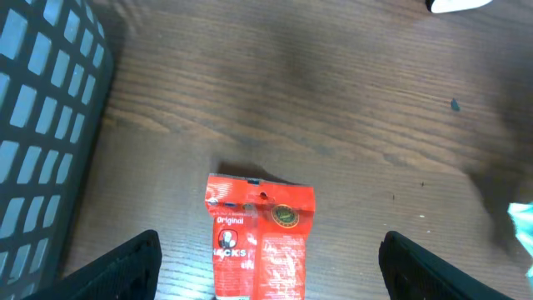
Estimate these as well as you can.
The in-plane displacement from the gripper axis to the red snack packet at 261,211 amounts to 0.6 cm left and 9.2 cm down.
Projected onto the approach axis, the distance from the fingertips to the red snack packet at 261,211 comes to 13.4 cm.
